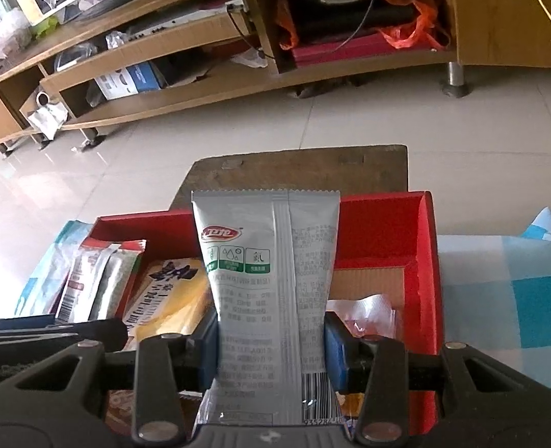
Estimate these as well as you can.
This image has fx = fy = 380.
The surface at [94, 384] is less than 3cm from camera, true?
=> Nope
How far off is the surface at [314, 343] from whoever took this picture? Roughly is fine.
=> Seen from the camera, the surface at [314, 343] lies at a depth of 12cm.
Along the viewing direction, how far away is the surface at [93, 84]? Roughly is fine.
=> The surface at [93, 84] sits 105cm from the camera.
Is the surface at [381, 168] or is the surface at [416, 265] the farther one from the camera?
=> Ranking the surface at [381, 168] and the surface at [416, 265] by depth, the farther comes out as the surface at [381, 168].
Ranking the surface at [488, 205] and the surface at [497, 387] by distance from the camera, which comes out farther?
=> Checking the surface at [488, 205] against the surface at [497, 387], the farther from the camera turns out to be the surface at [488, 205].
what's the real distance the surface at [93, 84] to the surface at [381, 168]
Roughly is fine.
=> Going straight from the surface at [93, 84] to the surface at [381, 168] covers 103cm.
